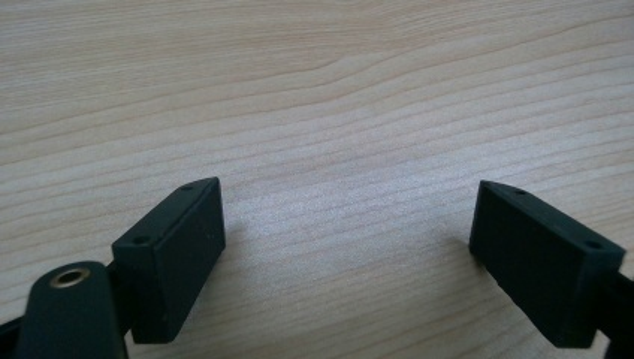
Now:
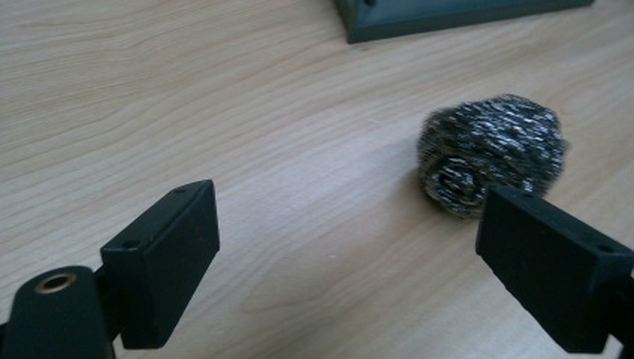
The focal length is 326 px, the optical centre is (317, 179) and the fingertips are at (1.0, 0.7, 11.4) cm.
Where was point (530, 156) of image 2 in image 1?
out of view
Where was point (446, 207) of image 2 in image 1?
out of view
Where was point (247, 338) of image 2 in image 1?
out of view
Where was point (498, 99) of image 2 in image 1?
out of view
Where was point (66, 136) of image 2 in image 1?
[273, 82]
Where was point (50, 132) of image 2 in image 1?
[256, 73]
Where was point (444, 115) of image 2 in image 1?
out of view
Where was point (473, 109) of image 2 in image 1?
out of view
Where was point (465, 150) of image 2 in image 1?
out of view
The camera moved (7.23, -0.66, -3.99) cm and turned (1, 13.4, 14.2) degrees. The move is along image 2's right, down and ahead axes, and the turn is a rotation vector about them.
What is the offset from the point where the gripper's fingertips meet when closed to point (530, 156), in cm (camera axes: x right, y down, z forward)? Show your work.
In image 1: out of view, so can't triangulate
Depth ≈ 12.8 cm
Right of the camera = (x - centre x) × depth / focal length = (530 - 317) × 12.8 / 326 = 8.4 cm
Down from the camera = (y - centre y) × depth / focal length = (156 - 179) × 12.8 / 326 = -0.9 cm
From the fingertips = (right, down, depth) - fingertips = (8.4, -0.9, 12.8) - (1.0, 0.7, 11.4) = (7.4, -1.6, 1.4) cm
If I closed now, would that point be between the fingertips? no
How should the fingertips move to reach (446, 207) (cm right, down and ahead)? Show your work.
In image 1: out of view, so can't triangulate
Depth ≈ 14.9 cm
Right of the camera = (x - centre x) × depth / focal length = (446 - 317) × 14.9 / 326 = 5.9 cm
Down from the camera = (y - centre y) × depth / focal length = (207 - 179) × 14.9 / 326 = 1.3 cm
From the fingertips = (right, down, depth) - fingertips = (5.9, 1.3, 14.9) - (1.0, 0.7, 11.4) = (4.9, 0.6, 3.5) cm
If I closed now, would that point be between the fingertips? no
